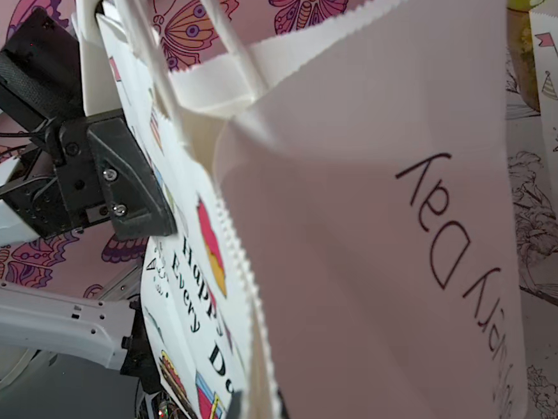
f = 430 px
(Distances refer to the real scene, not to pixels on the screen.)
Question: How far from the spot at (5, 194) is the spot at (296, 9)?
Answer: 0.594 m

Question: Depth estimate for the spot at (99, 245), please.
Answer: 0.819 m

Question: Roughly how far is the spot at (117, 410) from the spot at (5, 68) in the actual scene?
Answer: 0.550 m

Question: Find the distance between the spot at (60, 183) and the spot at (99, 245).
Answer: 0.583 m

Question: Verify: the spot at (5, 68) has smaller depth from the camera than the spot at (117, 410). True or false?
Answer: true

Question: quick q: the spot at (275, 324) under 0.04 m from the cam? True or false?
Answer: false

Question: Between the spot at (5, 194) and the spot at (296, 9), what's closest to the camera?
Answer: the spot at (5, 194)

